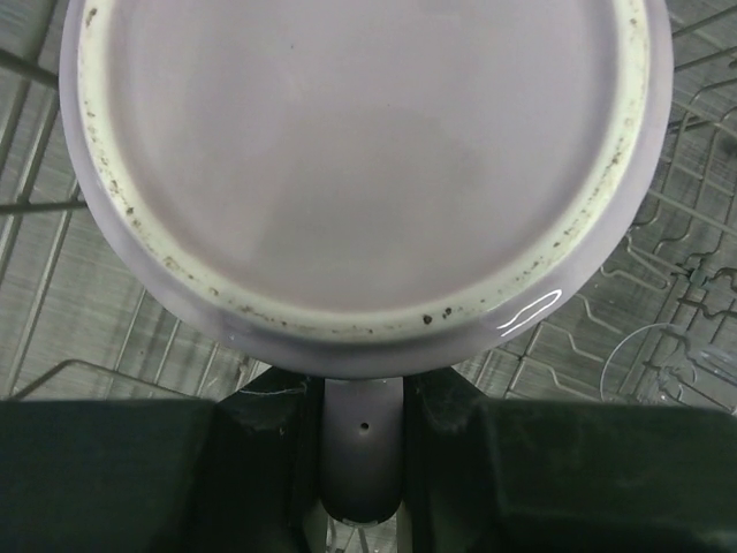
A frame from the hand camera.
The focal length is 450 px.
> Pick the nearer of point (439, 333) and point (712, 44).
Point (439, 333).
> What is the distance between the camera and point (563, 97) in meters?
~0.07 m.
> Tell me the distance from the camera to point (221, 233). Measure in meters.
~0.07 m.
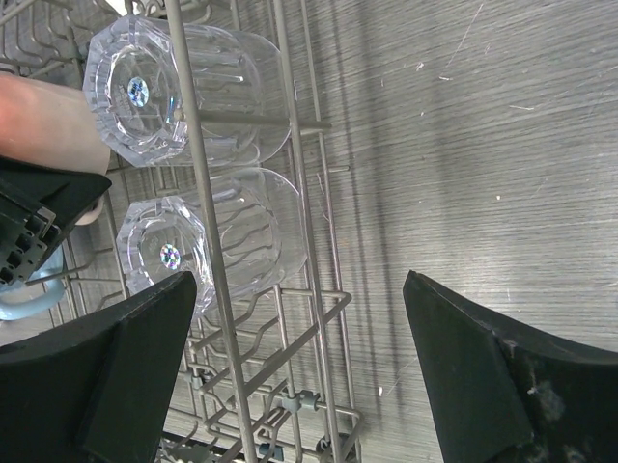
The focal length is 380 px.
> Pick the nearer of point (482, 146) and point (32, 328).
Point (482, 146).
> What is the distance between the camera and point (603, 329) in meters?
~0.22 m.
> Tell me the distance from the camera to point (575, 34). Measure in meters.
~0.20 m.
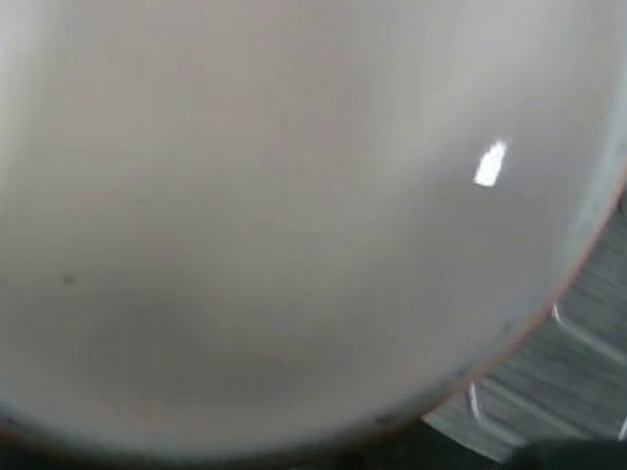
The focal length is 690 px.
> What is the distance between the camera and point (11, 462) in meters?
~0.07 m.
> Tell me the distance from the camera to point (86, 369). Measure in meters.
~0.06 m.
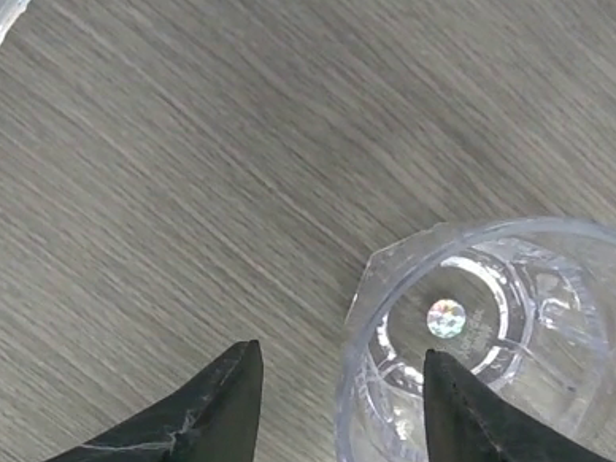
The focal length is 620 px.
> What is the distance between the camera and point (184, 243) in meters?
~0.21 m.
> Tell me the distance from the camera to point (83, 26). Measure in meters.
~0.20 m.
